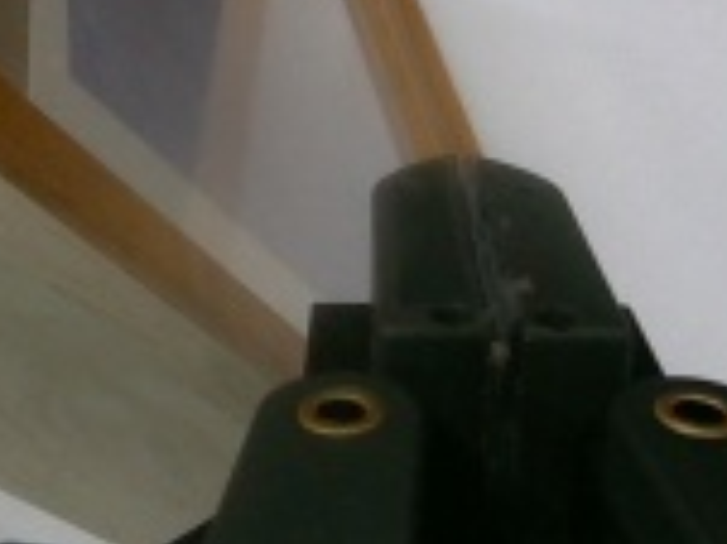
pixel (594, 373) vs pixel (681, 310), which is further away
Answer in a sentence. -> Comparing pixel (594, 373) with pixel (681, 310), the object at greater depth is pixel (681, 310).
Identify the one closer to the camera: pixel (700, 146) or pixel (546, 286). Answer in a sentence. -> Between pixel (546, 286) and pixel (700, 146), the nearer to the camera turns out to be pixel (546, 286).
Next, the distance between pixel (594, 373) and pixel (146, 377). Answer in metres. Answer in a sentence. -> Measured point to point, pixel (594, 373) and pixel (146, 377) are 0.040 meters apart.
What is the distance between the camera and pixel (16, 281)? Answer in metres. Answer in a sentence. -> The depth of pixel (16, 281) is 0.085 meters.
